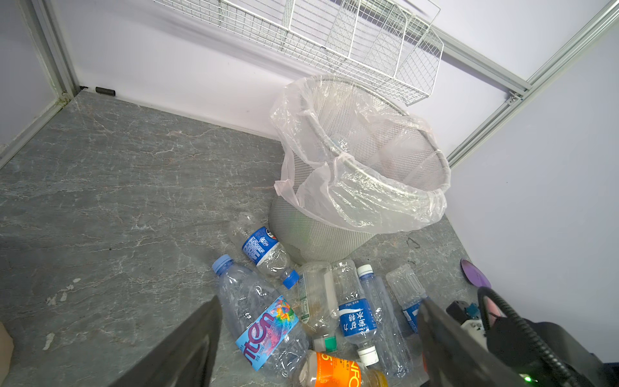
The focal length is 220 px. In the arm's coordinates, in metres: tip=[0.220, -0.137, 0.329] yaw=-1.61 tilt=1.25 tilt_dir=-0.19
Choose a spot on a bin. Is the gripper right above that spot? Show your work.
Bin: at (314, 241)
Going straight down, the gripper lands at: (220, 382)
Gap right in the image ≈ 0.100 m
Gap up in the image ≈ 0.174 m
Image right, in the arm's axes = (cos(yaw), sin(yaw)) = (cos(-1.61), sin(-1.61)) = (-0.039, -0.999)
Image up, in the arm's axes = (-sin(yaw), cos(yaw)) = (0.999, -0.039)
Move = gap right · image right + gap up · image up = 0.100 · (-0.039, -0.999) + 0.174 · (0.999, -0.039) = (0.170, -0.107) m
Goal = tip + move = (0.220, -0.137) + (0.170, -0.107) = (0.390, -0.244) m
Distance to move = √(0.170² + (-0.107)²) = 0.201 m
Lined up (within 0.02 m)? 0.201 ≥ 0.02, so no
